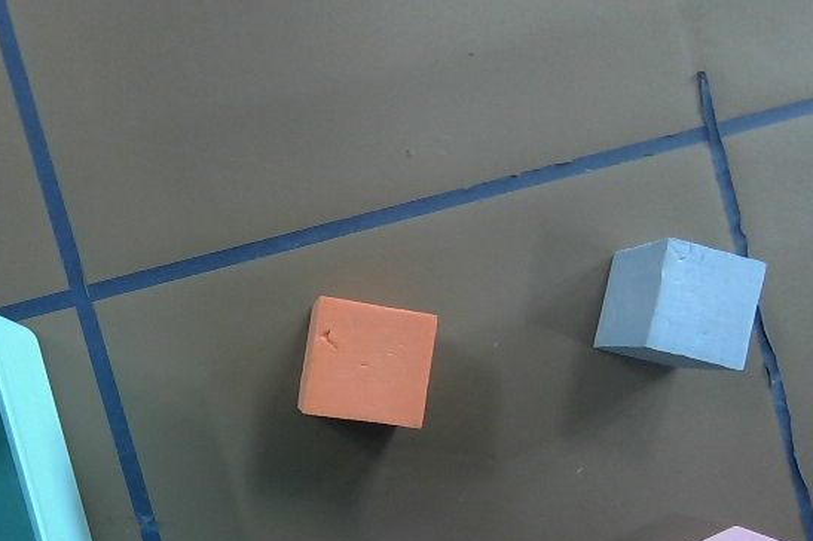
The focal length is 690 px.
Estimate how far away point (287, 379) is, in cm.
40.5
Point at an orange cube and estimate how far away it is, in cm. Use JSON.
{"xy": [369, 355], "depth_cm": 35.2}
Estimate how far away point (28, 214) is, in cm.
38.7
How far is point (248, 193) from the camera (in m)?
0.402
